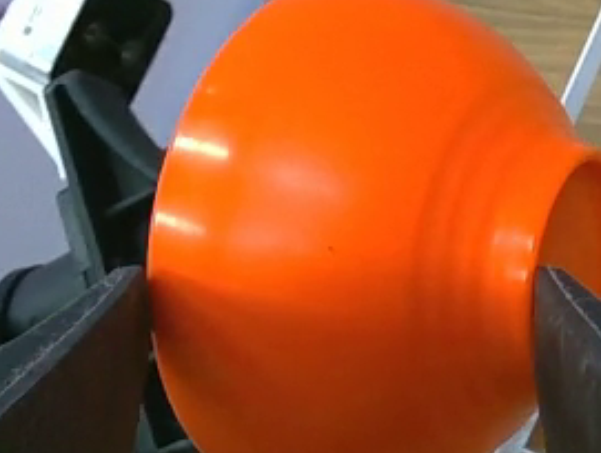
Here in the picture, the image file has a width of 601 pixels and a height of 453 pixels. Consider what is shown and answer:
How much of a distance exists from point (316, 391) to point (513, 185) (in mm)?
46

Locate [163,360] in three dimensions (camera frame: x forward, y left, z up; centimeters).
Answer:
(15.1, 2.3, -2.3)

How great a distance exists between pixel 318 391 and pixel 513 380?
33 millimetres

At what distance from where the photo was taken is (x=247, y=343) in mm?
139

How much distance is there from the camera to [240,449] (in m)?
0.15

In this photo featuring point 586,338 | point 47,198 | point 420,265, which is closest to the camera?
point 586,338

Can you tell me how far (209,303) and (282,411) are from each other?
0.02 m

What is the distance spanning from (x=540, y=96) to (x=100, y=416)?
0.304 feet

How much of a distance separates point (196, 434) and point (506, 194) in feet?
0.22

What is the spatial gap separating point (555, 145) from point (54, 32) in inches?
6.91

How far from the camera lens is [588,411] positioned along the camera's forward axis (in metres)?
0.11

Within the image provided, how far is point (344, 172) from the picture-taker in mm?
135

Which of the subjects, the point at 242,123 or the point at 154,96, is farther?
the point at 154,96

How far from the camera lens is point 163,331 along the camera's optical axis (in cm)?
14.8

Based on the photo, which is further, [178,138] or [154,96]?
[154,96]

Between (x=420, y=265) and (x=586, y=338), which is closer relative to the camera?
(x=586, y=338)

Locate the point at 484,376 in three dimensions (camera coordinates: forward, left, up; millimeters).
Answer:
(142, -30, -25)

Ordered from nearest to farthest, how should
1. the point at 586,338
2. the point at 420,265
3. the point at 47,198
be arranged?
1. the point at 586,338
2. the point at 420,265
3. the point at 47,198

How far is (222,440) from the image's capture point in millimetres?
149

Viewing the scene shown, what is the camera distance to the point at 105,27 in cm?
27.5

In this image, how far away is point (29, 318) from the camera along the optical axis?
26.5cm

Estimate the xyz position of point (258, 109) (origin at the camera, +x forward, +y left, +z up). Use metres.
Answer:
(0.141, 0.007, 0.019)

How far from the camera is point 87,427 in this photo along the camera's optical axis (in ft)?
0.38
